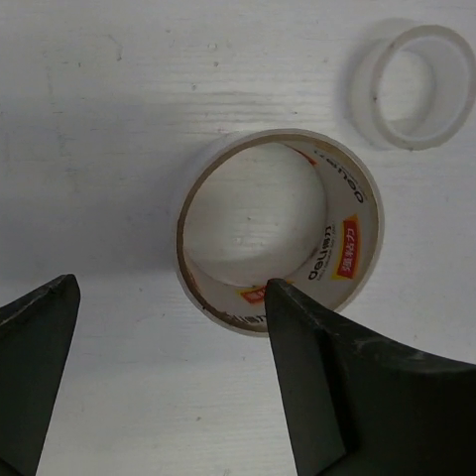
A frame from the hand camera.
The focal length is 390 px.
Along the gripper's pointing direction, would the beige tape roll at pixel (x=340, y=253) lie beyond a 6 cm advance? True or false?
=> false
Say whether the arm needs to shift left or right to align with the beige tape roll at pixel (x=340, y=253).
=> Compared with the jaws, the beige tape roll at pixel (x=340, y=253) is off to the right.
